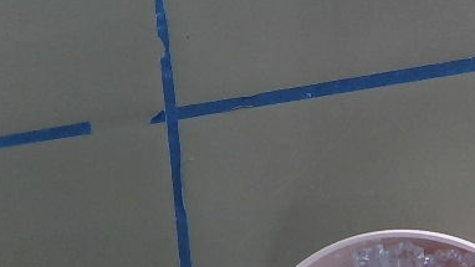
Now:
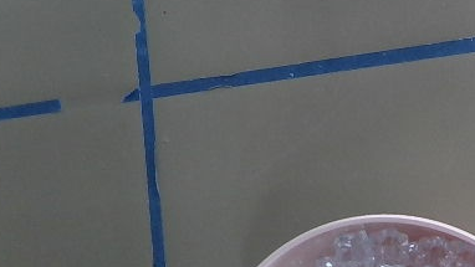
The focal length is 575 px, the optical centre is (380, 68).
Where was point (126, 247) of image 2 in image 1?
[155, 262]
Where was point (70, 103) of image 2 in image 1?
[99, 125]
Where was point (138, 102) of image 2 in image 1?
[164, 123]
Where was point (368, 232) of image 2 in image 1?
[385, 246]
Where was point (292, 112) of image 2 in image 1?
[310, 130]
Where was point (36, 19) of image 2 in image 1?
[67, 45]
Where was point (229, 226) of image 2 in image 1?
[252, 241]
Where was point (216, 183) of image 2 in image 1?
[240, 199]
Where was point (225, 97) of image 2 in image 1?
[246, 117]
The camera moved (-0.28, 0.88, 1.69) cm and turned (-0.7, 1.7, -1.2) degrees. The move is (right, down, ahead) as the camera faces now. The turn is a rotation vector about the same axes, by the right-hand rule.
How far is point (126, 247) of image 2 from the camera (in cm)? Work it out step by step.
In image 1: (155, 262)
Lens distortion: small
Without the rotation = (155, 262) rotated by (0.7, -1.7, 1.2) degrees = (132, 252)
Disparity in x = 132 - 126 = 6 px, too small to triangulate
Depth ≈ 42.5 cm
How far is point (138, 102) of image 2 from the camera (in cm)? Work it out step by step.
In image 1: (164, 123)
Lens distortion: small
Without the rotation = (164, 123) rotated by (0.7, -1.7, 1.2) degrees = (143, 112)
Disparity in y = 112 - 102 = 10 px
Pixels from centre = 112 - 68 = 44 px
Depth = (focal length · move down - pixels from centre · move ahead) / disparity = (575 · 0.88 - 44 · 1.69) / 10 = (506 - 74.36) / 10 = 431.64 / 10 = 43.2 cm
